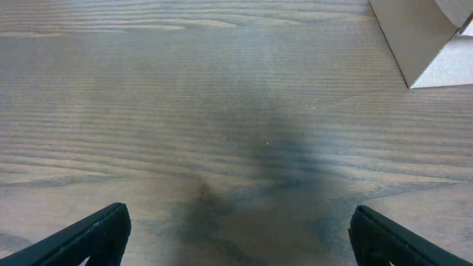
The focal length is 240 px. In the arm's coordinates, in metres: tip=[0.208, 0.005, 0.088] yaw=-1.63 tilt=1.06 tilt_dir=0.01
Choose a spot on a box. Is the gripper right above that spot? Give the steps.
Box: at (426, 25)
Spot straight below the gripper: (252, 253)
Error right in the image: about 0.155 m
Error up in the image: about 0.163 m
Image right, in the arm's axes = (cos(yaw), sin(yaw)) = (cos(-1.63), sin(-1.63)) = (-0.059, -0.998)
Image up, in the arm's axes = (-sin(yaw), cos(yaw)) = (0.998, -0.059)
Move = error right * image right + error up * image up = 0.155 * (-0.059, -0.998) + 0.163 * (0.998, -0.059) = (0.154, -0.164) m
New position = tip + move = (0.208, 0.005) + (0.154, -0.164) = (0.362, -0.159) m
Length of the move = sqrt(0.154^2 + (-0.164)^2) = 0.225 m
Lined up (within 0.02 m)? 0.225 >= 0.02, so no
